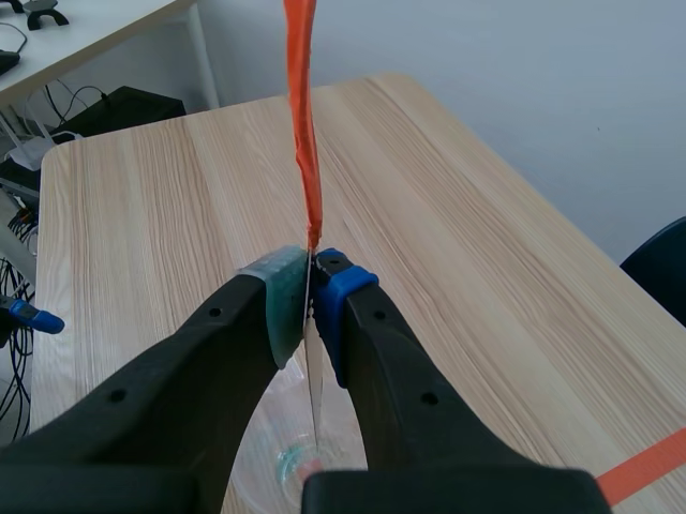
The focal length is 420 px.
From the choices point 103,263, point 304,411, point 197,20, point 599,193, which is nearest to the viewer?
point 304,411

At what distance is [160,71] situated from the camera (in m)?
1.221

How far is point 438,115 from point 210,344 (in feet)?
2.139

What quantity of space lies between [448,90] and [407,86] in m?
0.235

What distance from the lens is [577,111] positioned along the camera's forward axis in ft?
2.610

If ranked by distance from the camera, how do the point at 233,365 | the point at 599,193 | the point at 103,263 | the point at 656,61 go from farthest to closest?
the point at 599,193
the point at 656,61
the point at 103,263
the point at 233,365

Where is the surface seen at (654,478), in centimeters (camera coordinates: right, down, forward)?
(24.2, 17.8, 32.9)

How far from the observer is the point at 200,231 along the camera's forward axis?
50.3cm

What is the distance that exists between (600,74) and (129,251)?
807 millimetres

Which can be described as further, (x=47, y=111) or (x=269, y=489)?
(x=47, y=111)

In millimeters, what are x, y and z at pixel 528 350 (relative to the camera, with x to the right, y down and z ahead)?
(173, 93, 402)

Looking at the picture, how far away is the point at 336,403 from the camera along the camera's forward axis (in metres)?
0.370

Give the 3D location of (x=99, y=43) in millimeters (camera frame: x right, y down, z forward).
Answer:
(-519, -439, 857)

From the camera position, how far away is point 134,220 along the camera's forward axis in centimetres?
51.5

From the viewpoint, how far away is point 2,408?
3.362ft

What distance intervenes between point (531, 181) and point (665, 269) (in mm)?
501

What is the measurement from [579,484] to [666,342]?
1.521 feet

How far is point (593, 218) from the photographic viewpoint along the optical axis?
92.4 centimetres

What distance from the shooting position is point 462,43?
831 mm

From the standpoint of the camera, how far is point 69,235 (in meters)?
0.499

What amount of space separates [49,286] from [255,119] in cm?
36.9

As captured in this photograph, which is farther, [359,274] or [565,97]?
[565,97]

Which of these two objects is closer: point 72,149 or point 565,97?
point 72,149
